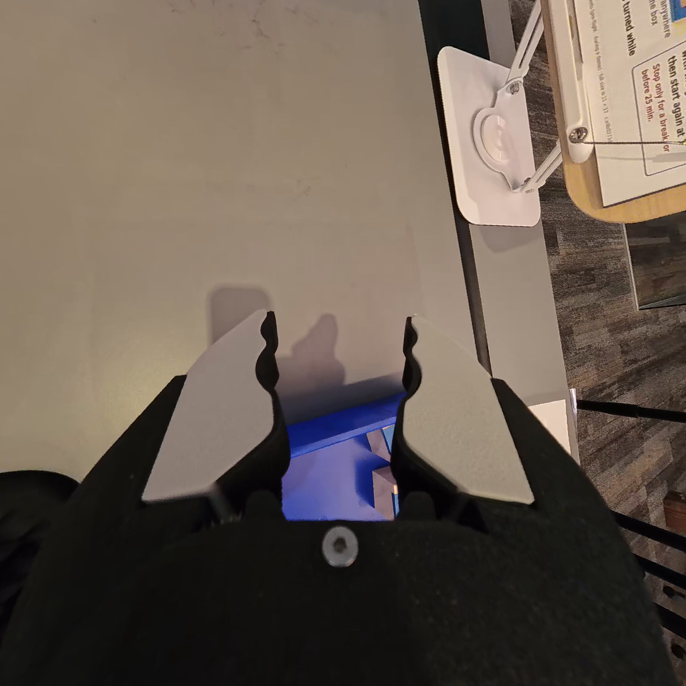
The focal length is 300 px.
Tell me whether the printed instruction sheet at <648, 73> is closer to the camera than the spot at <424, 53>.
Yes

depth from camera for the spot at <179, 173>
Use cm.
Its depth is about 24.1 centimetres.

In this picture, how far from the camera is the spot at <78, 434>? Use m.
About 0.208 metres.

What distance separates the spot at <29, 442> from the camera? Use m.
It's about 0.197 metres away.

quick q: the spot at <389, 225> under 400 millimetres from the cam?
Yes

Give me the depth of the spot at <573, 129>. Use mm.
Somewhere near 240 millimetres.

